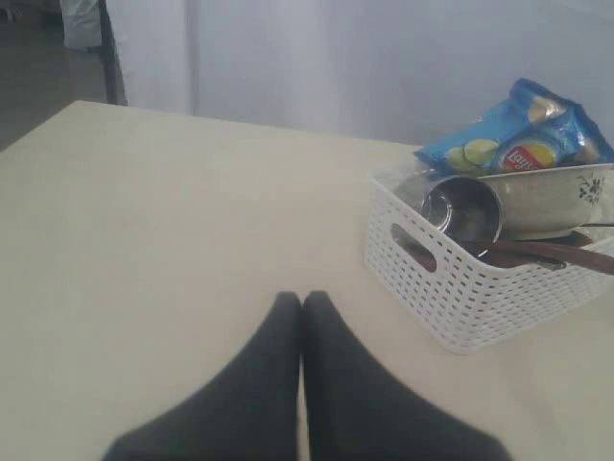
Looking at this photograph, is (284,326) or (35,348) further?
(35,348)

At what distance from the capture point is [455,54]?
852 mm

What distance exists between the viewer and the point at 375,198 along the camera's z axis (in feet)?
1.281

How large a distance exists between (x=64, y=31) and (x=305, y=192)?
3.350m

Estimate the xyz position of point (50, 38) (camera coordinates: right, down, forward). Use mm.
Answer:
(-1850, -1235, 3460)

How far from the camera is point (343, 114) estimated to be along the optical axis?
91.2cm

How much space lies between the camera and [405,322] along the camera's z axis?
0.381 meters

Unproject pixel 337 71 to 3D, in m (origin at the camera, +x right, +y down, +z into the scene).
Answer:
(0.058, -0.253, 0.869)

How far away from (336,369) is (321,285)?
0.330 metres

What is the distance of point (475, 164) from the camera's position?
40.1cm

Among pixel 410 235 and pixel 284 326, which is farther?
pixel 410 235

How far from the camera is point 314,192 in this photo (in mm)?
548

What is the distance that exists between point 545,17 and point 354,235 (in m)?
0.613

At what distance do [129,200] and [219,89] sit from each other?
481 mm

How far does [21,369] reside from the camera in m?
0.300

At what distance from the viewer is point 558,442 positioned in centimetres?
30.5

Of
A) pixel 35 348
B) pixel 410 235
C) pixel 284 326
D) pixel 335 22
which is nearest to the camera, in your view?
pixel 284 326

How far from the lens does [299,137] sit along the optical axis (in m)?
0.676

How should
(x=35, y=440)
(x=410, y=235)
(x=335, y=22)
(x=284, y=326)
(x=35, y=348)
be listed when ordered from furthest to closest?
(x=335, y=22) > (x=410, y=235) > (x=35, y=348) > (x=35, y=440) > (x=284, y=326)

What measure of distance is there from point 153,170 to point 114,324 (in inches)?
9.32

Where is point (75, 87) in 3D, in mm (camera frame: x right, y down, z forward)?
(-1321, -697, 2736)

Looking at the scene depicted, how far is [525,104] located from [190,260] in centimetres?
31.3

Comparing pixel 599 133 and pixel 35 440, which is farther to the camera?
pixel 599 133
